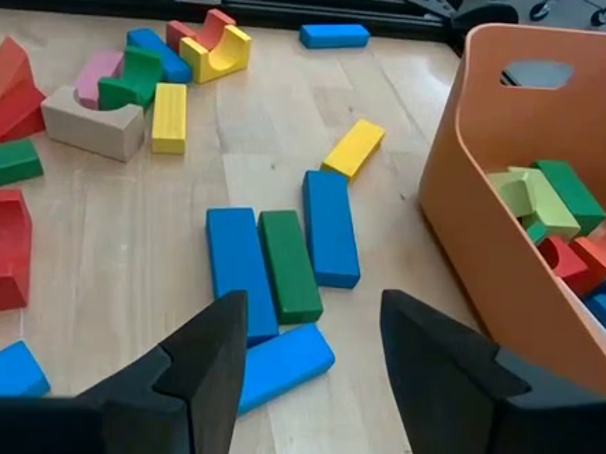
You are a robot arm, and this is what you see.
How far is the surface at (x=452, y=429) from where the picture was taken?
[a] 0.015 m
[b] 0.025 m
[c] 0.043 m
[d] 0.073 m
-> d
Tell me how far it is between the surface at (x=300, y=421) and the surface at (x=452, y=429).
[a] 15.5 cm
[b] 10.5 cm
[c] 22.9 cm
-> a
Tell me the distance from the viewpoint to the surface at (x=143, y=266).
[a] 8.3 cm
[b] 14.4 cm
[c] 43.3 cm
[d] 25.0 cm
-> d
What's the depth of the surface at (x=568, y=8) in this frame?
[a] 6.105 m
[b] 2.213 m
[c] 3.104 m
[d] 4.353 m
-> c
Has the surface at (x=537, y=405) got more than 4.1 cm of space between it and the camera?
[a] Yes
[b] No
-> a
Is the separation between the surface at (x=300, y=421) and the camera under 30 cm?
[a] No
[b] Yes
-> b
